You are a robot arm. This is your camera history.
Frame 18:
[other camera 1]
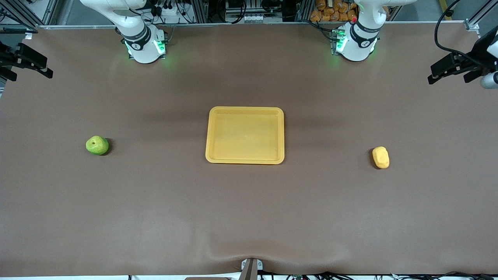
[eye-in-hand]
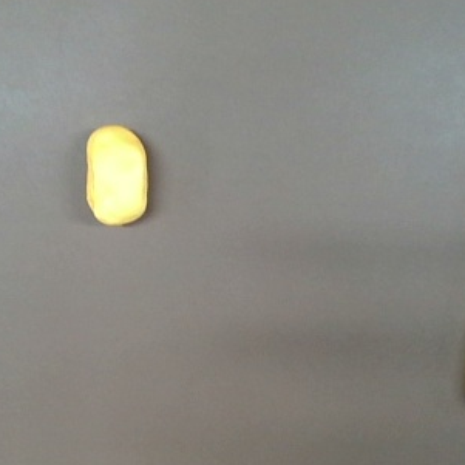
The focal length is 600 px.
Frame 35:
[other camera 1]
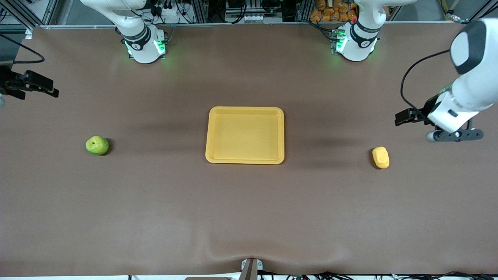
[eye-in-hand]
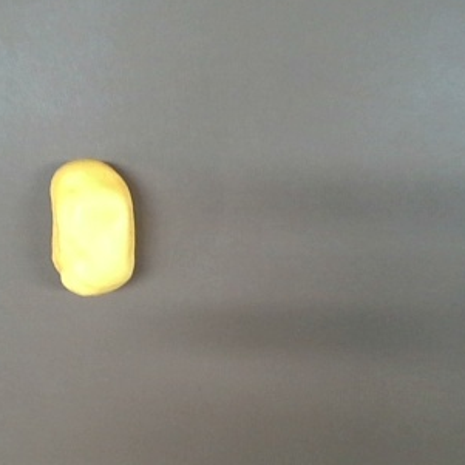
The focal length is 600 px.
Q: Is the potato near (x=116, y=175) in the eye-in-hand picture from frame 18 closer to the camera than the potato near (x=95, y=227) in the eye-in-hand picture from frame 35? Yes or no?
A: no
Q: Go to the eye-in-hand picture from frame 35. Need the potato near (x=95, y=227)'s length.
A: 8.9 cm
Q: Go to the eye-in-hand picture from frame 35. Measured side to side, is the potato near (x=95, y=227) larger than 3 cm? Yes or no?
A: yes
